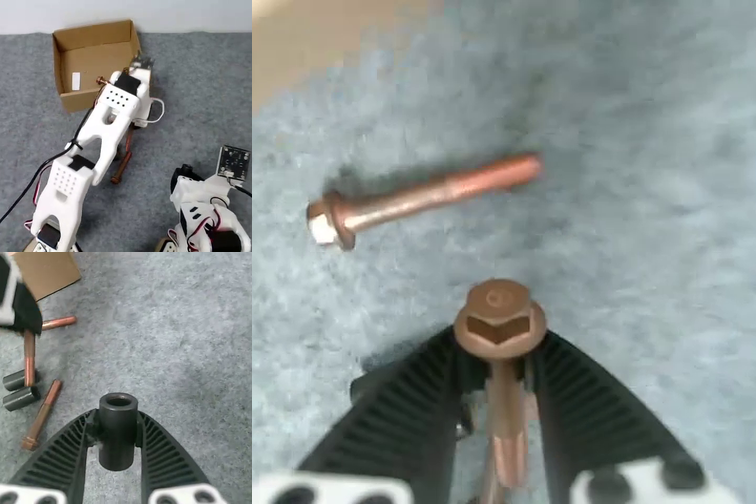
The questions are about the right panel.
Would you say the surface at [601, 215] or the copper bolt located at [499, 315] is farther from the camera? the surface at [601, 215]
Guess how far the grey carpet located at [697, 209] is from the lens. 0.166 m
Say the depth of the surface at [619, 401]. 0.089 m
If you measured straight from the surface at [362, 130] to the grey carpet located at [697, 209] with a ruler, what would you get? 0.118 m
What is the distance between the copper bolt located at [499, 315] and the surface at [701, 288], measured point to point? 0.104 m
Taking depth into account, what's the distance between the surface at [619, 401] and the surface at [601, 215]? 0.089 m
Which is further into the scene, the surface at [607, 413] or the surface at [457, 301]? the surface at [457, 301]
